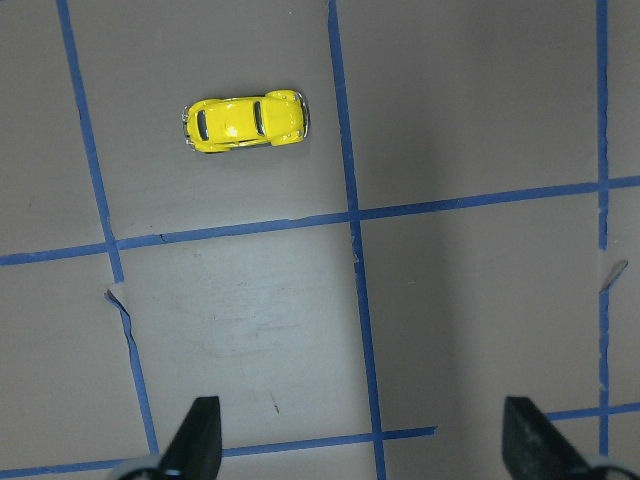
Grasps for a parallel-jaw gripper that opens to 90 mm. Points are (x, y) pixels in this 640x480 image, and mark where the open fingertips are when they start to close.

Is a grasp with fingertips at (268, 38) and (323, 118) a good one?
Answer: No

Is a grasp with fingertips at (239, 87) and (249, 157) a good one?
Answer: Yes

